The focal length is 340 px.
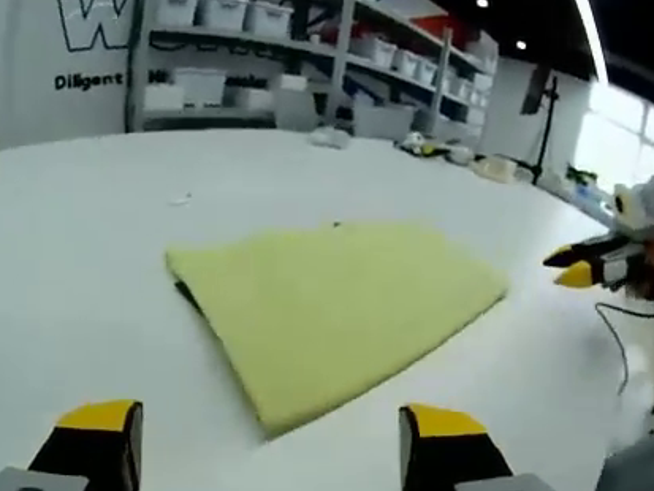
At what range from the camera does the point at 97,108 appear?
6.262ft

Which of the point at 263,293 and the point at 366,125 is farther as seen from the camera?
the point at 366,125

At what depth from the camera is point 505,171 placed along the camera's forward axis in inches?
62.64

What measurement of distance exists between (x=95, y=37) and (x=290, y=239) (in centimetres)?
250.8

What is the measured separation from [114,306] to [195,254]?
0.108 m

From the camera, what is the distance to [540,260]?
0.560m

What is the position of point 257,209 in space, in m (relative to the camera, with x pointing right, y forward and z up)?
(-0.099, 0.470, 0.051)

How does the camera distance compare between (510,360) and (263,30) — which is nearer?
(510,360)

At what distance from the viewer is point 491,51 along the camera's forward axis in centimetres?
428.8

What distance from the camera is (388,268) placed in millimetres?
387

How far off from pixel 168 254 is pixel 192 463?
21.7 centimetres

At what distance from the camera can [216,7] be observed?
5.488ft

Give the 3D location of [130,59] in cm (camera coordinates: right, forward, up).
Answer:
(-139.2, 190.7, 142.3)

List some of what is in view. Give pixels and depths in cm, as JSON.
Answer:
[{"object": "round white table", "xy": [0, 308], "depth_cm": 18.1}, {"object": "pale yellow garment", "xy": [339, 298], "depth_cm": 31.4}]

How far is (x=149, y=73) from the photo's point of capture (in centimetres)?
205.7

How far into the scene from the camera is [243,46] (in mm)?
2435

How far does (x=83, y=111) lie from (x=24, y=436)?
2597 millimetres

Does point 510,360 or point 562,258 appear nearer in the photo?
point 510,360
